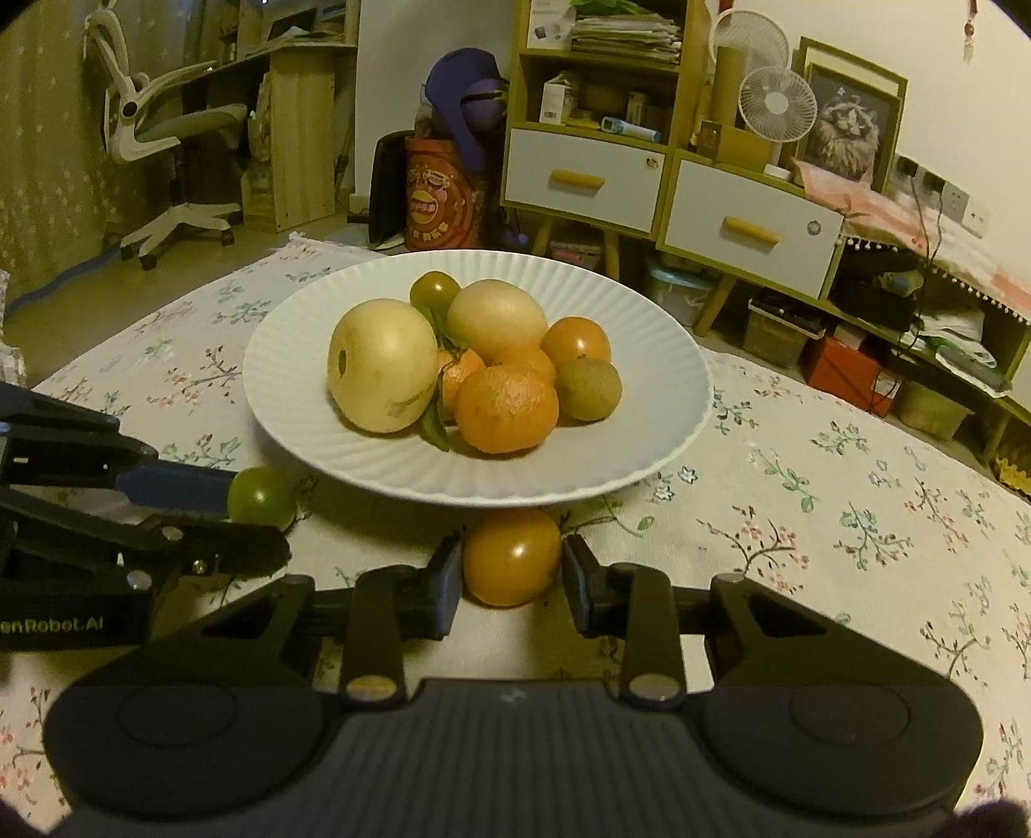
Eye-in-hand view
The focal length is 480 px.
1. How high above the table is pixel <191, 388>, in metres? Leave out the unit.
0.000
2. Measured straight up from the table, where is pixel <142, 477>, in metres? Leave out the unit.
0.036
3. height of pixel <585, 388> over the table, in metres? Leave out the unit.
0.034
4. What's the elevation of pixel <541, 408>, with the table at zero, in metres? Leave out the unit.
0.040
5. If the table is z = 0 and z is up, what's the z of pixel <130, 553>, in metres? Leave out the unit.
0.053
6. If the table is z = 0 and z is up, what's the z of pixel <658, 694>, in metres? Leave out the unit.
0.087
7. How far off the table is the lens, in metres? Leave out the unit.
0.146
